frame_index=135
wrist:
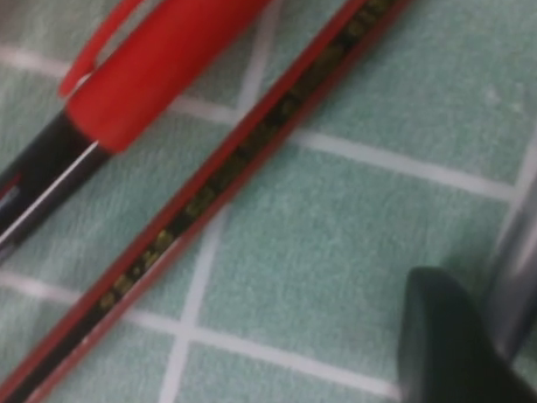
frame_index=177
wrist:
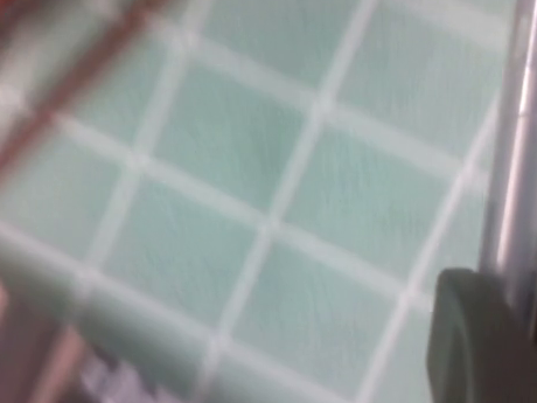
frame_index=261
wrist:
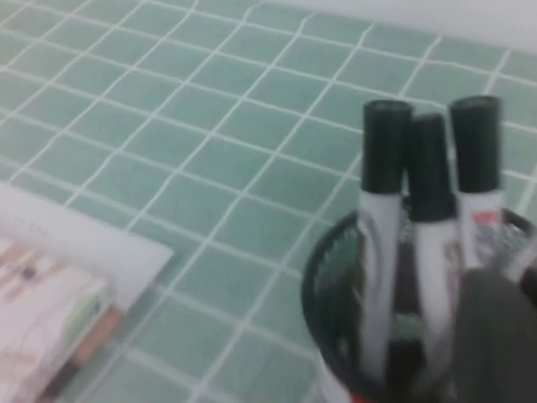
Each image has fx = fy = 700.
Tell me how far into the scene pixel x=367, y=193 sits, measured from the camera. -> 252mm.
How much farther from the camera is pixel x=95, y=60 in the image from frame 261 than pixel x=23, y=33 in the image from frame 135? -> 430mm.
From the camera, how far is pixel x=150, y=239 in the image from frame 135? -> 121mm.
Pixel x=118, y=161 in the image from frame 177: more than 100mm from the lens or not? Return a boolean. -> True
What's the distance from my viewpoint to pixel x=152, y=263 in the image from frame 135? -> 122mm.
